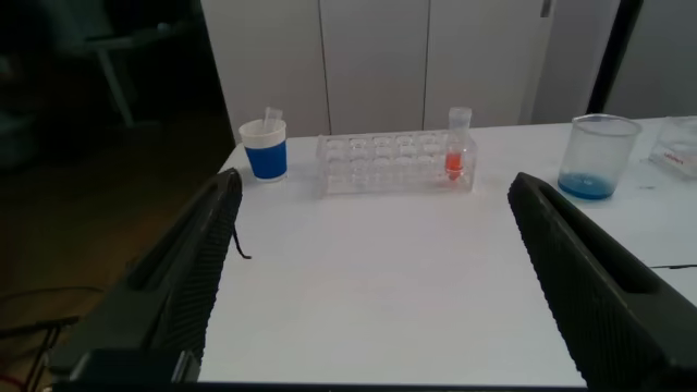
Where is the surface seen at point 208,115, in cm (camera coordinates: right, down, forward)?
(-124.2, -73.5, 326.5)

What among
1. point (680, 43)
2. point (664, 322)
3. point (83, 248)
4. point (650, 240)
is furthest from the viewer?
point (83, 248)

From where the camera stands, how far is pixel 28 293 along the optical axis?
4.958 feet

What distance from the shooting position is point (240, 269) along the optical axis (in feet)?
1.414

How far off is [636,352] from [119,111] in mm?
4021

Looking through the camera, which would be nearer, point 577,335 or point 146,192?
point 577,335

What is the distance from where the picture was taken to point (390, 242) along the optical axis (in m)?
0.454

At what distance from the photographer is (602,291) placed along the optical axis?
0.076 m

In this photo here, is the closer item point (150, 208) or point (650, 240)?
point (650, 240)

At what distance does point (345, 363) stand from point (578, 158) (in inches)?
16.34

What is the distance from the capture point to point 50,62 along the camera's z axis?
9.810 ft

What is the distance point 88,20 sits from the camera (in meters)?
2.905

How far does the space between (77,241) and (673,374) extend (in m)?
2.274

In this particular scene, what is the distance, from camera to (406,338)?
0.336 metres

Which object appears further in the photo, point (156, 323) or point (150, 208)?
point (150, 208)

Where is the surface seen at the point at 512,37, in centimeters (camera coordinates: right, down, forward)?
(54.0, -50.0, 110.8)

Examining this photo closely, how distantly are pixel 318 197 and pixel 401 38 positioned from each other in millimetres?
1001

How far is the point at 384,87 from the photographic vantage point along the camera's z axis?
142.2 cm

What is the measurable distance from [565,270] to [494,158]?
22.77 inches

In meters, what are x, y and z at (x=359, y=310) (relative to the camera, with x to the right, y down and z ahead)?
(0.019, 0.121, 0.367)

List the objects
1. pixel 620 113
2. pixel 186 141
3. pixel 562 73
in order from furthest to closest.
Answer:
pixel 186 141
pixel 620 113
pixel 562 73

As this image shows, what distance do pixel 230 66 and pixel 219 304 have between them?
1.097 meters

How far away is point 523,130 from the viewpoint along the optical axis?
71.0 centimetres
